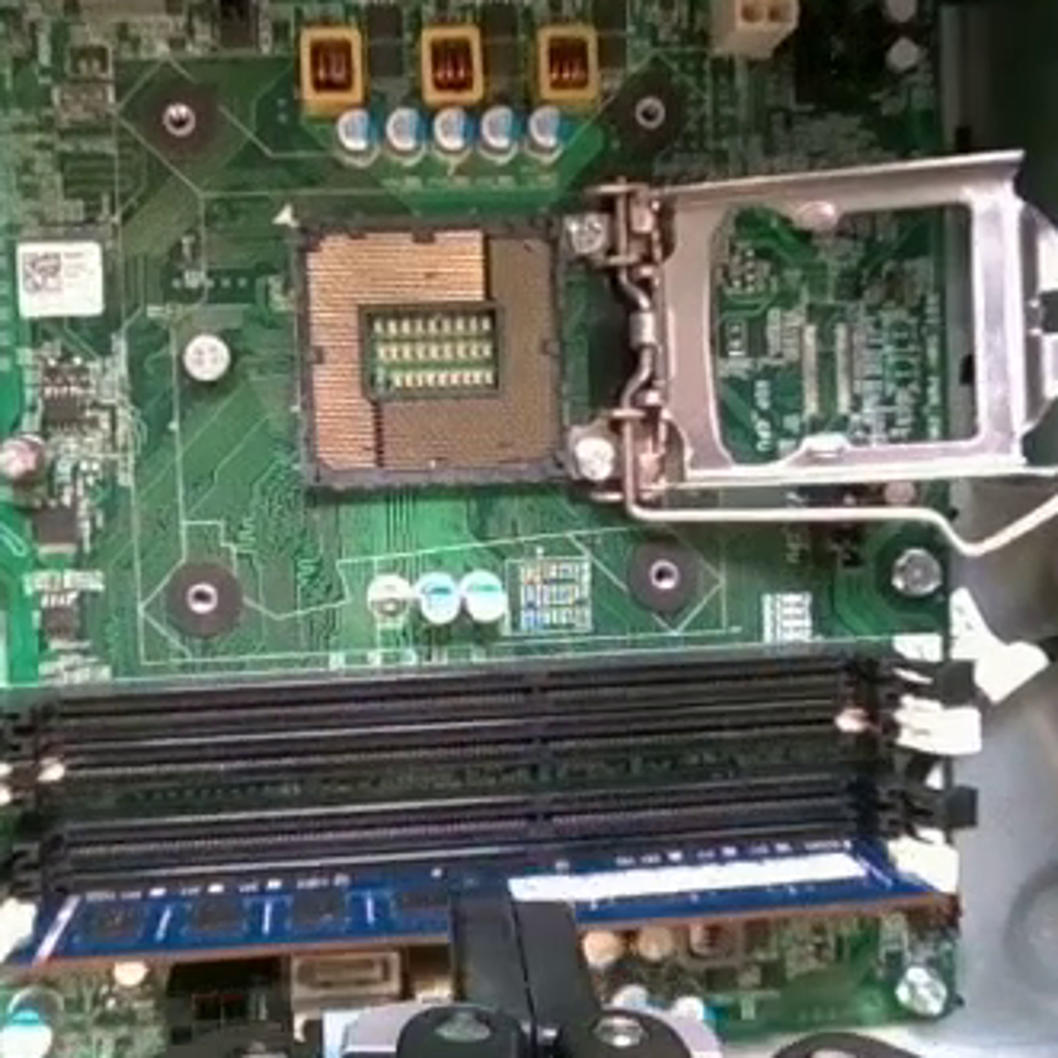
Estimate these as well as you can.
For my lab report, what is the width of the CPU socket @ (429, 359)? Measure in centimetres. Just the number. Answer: 4.0
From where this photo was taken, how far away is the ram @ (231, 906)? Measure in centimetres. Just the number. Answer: 19.1
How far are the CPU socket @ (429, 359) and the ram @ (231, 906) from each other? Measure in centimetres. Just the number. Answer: 9.0
